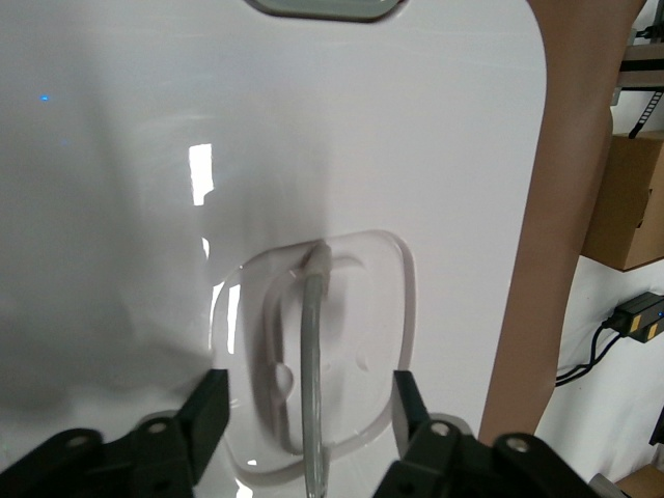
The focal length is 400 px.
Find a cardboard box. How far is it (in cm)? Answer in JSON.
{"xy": [627, 198], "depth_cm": 50.1}
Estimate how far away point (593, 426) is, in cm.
79.6
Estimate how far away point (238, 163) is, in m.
0.13
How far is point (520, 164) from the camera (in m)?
0.20
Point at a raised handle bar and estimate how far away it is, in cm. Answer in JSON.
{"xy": [312, 364], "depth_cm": 14.9}
